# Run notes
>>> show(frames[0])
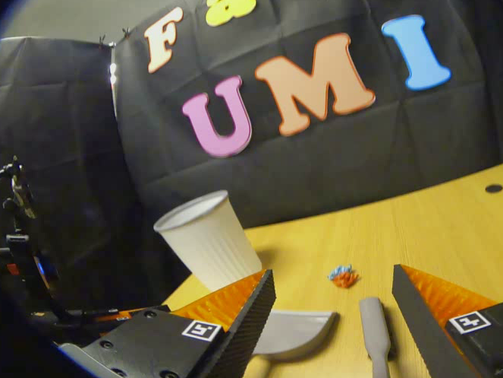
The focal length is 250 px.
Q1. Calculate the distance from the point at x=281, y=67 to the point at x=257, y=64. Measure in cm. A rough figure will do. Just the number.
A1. 10

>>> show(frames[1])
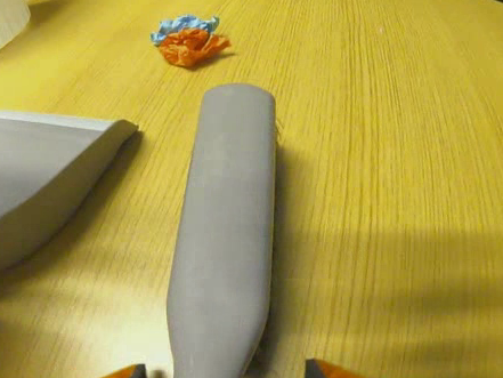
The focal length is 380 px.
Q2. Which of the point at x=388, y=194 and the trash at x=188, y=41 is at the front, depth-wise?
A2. point at x=388, y=194

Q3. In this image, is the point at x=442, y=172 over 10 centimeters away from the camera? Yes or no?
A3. Yes.

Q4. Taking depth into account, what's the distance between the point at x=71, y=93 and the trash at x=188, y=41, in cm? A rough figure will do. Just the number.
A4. 11

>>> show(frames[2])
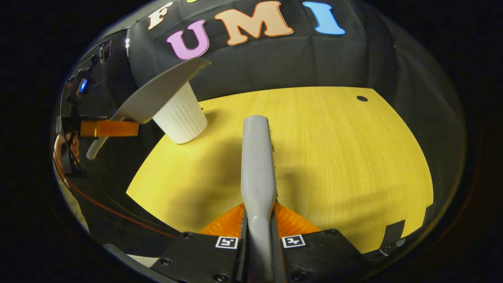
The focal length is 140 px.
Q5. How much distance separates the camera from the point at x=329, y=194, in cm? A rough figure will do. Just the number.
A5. 19

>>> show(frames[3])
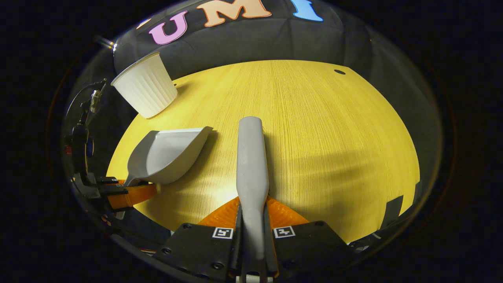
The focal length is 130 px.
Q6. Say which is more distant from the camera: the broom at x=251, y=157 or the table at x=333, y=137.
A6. table

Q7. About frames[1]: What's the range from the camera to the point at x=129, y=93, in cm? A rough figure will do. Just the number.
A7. 26

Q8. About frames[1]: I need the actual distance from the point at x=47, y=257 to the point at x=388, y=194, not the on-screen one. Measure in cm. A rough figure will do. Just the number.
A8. 20

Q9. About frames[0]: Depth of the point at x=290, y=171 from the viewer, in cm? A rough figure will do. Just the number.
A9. 91

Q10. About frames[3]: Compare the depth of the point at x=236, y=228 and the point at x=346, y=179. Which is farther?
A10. point at x=346, y=179

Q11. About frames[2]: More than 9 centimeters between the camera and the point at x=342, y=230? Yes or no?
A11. Yes.

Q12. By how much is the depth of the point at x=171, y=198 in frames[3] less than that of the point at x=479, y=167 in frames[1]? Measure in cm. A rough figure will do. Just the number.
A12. 5

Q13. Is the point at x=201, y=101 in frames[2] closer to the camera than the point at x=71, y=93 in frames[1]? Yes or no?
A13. No.

